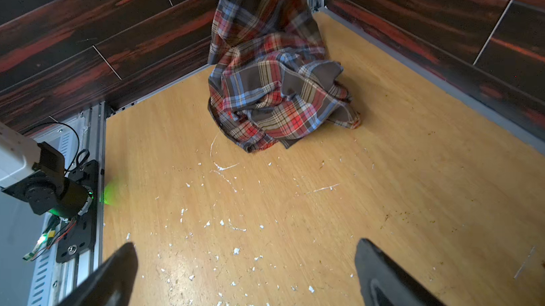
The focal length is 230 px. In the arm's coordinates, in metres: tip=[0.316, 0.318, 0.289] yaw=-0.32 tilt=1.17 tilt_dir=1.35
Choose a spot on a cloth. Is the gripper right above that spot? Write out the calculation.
Cloth: pixel (278, 93)
Where the gripper would land: (284, 300)
Gap right in the image: about 0.032 m, ignoring height (the point only appears left of the landing spot because of the viewpoint)
Gap up in the image: about 0.274 m
Image right, in the arm's axes = (cos(yaw), sin(yaw)) = (cos(-0.32), sin(-0.32)) = (0.949, -0.315)
Image up, in the arm's axes = (-sin(yaw), cos(yaw)) = (0.315, 0.949)
Move = gap right * image right + gap up * image up = 0.032 * (0.949, -0.315) + 0.274 * (0.315, 0.949) = (0.117, 0.250) m
Goal = tip + move = (0.316, 0.318) + (0.117, 0.250) = (0.433, 0.568) m
Distance to move = sqrt(0.117^2 + 0.250^2) = 0.276 m
Lined up (within 0.02 m)? 0.276 >= 0.02, so no
